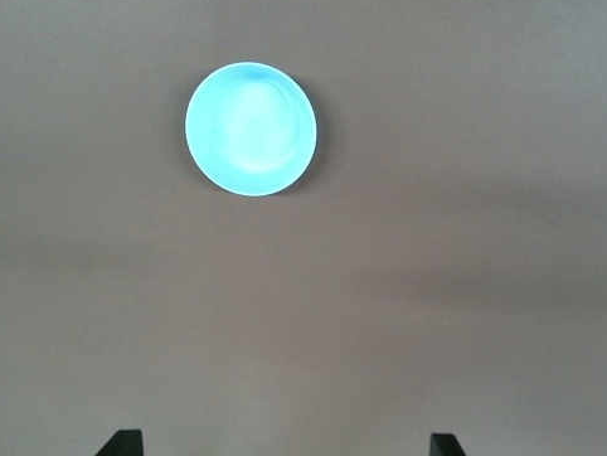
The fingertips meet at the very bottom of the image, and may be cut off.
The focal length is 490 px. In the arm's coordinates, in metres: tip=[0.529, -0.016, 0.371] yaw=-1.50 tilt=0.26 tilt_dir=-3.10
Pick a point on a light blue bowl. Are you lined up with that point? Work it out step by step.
Light blue bowl: at (252, 130)
Spot straight below the gripper: (310, 194)
Gap right in the picture ~ -0.056 m
Gap up in the picture ~ 0.066 m
Picture right, in the arm's axes = (cos(yaw), sin(yaw)) = (cos(-1.50), sin(-1.50)) = (0.071, -0.997)
Picture up, in the arm's axes = (-sin(yaw), cos(yaw)) = (0.997, 0.071)
Move = gap right * picture right + gap up * picture up = -0.056 * (0.071, -0.997) + 0.066 * (0.997, 0.071) = (0.062, 0.061) m
Target = tip + move = (0.529, -0.016) + (0.062, 0.061) = (0.591, 0.045) m
Distance to move = sqrt(0.062**2 + 0.061**2) = 0.087 m
Lined up (within 0.02 m)? 0.087 >= 0.02, so no
